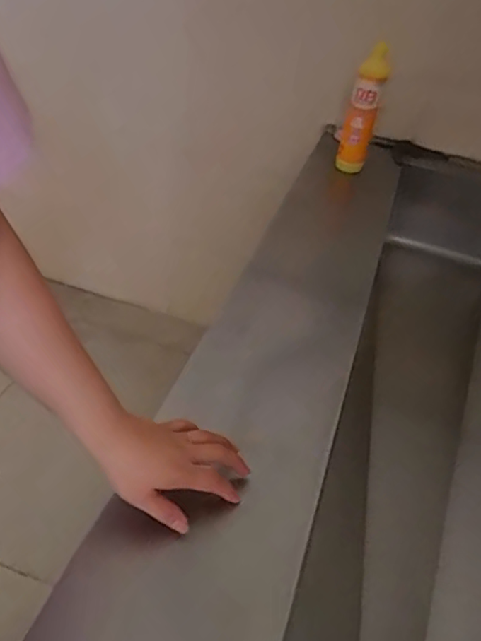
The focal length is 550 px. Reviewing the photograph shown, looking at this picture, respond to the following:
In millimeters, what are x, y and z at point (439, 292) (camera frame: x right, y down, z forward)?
(484, -67, 1351)

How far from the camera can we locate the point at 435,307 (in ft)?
4.509

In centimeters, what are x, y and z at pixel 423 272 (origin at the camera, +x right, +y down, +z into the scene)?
(45.9, -12.0, 139.3)

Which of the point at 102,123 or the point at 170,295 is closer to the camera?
the point at 102,123

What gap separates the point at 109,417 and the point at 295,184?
994mm

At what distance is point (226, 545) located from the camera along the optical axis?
52.3cm

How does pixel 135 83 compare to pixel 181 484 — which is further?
pixel 135 83

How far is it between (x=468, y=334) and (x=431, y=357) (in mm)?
125

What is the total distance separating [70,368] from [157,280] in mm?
1160

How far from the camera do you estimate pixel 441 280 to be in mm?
1359

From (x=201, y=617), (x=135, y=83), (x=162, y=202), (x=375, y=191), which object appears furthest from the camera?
(x=162, y=202)

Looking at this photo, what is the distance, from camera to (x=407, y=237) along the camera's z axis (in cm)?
132.9

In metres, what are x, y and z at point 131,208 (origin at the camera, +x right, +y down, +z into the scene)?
(-0.303, -0.313, 1.530)

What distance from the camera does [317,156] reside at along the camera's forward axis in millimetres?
1300

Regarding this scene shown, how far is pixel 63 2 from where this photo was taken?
129.2cm

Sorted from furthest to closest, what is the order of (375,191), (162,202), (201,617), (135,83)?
1. (162,202)
2. (135,83)
3. (375,191)
4. (201,617)

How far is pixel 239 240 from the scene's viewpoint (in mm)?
1450

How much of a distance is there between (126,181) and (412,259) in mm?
784

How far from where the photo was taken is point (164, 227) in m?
1.541

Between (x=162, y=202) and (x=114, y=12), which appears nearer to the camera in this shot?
(x=114, y=12)

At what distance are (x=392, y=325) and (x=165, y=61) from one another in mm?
885

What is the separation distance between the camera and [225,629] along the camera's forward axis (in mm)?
460

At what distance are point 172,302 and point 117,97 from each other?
0.565 m
